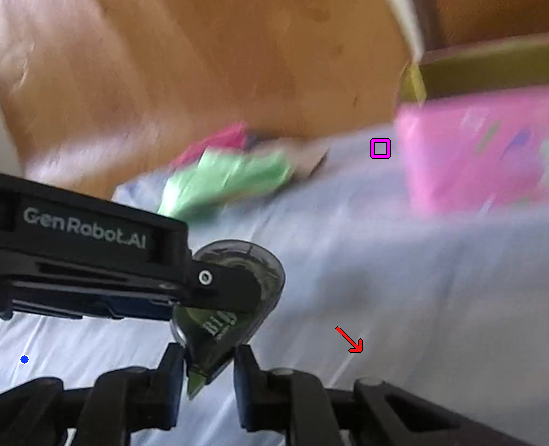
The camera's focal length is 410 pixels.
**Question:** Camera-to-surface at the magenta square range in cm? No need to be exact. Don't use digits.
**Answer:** forty-one centimetres

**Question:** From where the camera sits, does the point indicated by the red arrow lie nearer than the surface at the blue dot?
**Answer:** yes

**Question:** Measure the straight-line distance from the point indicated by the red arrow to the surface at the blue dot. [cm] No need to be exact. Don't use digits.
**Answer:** twenty-four centimetres

